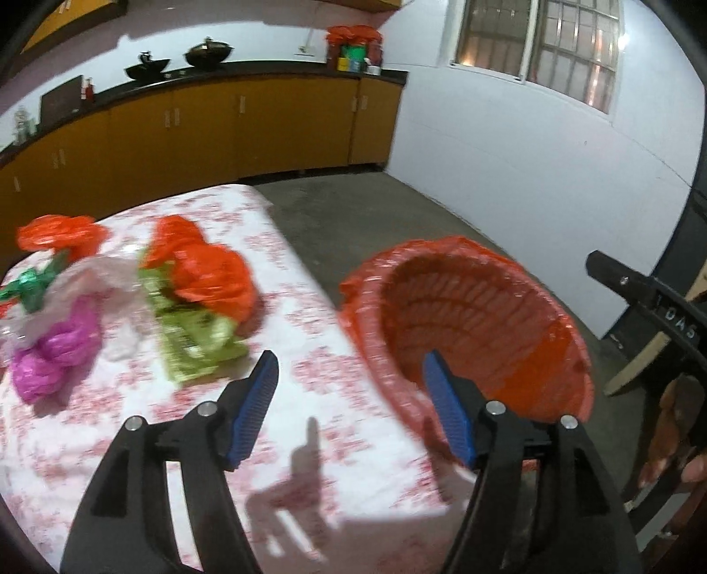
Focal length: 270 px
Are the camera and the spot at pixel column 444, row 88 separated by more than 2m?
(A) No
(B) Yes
A
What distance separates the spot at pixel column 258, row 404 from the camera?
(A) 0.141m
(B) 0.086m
B
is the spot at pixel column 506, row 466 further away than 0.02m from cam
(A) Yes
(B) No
A
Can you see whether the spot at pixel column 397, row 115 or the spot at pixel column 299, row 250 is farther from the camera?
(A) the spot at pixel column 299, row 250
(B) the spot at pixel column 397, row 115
B
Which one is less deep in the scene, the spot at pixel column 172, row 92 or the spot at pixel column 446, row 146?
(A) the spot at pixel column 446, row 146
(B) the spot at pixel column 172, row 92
B
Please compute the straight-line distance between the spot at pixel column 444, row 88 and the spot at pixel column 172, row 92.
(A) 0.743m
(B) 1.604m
B
